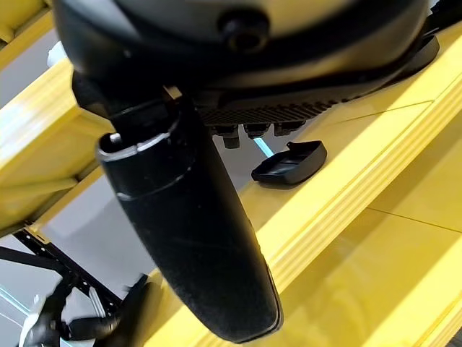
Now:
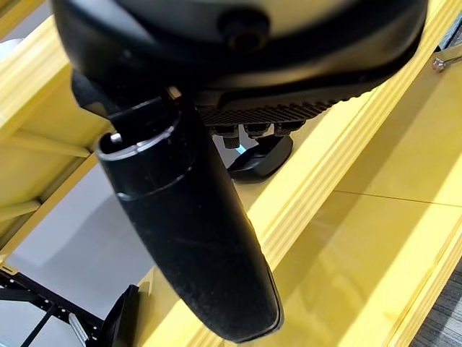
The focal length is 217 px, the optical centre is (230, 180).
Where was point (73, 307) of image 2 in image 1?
[95, 281]
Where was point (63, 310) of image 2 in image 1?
[84, 283]
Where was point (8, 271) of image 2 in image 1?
[41, 240]
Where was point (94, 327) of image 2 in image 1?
[111, 303]
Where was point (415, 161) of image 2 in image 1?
[451, 187]
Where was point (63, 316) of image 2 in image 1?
[84, 289]
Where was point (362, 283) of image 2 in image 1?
[378, 304]
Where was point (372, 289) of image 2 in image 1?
[387, 312]
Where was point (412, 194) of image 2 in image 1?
[443, 221]
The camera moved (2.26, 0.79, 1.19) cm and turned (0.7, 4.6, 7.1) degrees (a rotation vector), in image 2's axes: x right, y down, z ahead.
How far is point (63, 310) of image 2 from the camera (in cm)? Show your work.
Same point in image 1: (84, 283)
Lens distortion: small
Without the rotation = (84, 283) rotated by (-0.7, -4.6, -7.1) degrees = (71, 312)
Parallax in x = 71 − 63 = 8 px, too small to triangulate
Estimated depth ≈ 65.6 cm
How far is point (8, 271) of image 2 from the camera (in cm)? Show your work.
Same point in image 1: (41, 240)
Lens distortion: small
Without the rotation = (41, 240) rotated by (-0.7, -4.6, -7.1) degrees = (17, 274)
Parallax in x = 17 − 8 = 9 px, too small to triangulate
Estimated depth ≈ 60.3 cm
